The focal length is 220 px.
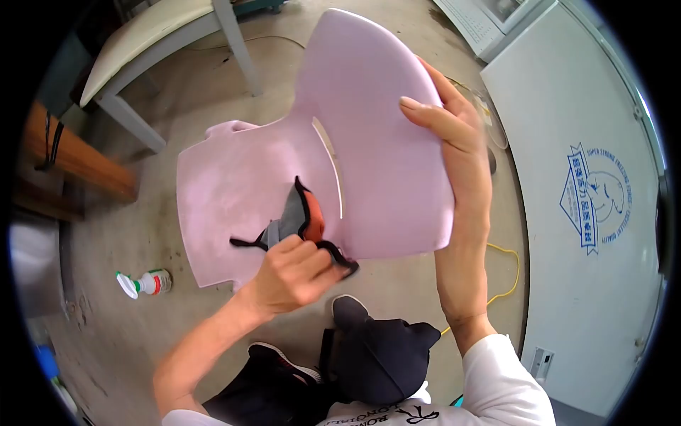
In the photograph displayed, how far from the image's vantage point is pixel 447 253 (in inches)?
7.45

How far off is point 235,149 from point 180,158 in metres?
0.119

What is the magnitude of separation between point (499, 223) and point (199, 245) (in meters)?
1.037

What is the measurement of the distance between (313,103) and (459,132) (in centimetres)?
27.0

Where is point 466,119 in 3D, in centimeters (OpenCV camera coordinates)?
(9.5, -7.8, 13.0)

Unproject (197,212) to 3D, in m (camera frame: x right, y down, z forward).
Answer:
(-0.245, -0.019, 0.318)

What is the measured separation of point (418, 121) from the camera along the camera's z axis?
0.132 metres

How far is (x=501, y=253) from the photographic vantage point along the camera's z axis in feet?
2.415

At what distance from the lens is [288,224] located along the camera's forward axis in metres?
0.319

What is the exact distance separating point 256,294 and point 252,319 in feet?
0.109

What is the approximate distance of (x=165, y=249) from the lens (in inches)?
20.51

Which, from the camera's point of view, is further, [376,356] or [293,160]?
[293,160]

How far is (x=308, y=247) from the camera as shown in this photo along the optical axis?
0.243m

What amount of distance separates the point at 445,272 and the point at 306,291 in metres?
0.155

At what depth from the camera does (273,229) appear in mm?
316

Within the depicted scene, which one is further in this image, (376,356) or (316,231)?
(316,231)

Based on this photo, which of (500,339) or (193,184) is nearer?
(500,339)

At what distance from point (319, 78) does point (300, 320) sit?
58.8 centimetres

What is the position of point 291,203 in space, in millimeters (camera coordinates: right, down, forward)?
(-75, -31, 336)

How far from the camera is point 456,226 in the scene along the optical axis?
0.516 ft

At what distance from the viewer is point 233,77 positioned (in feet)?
1.963
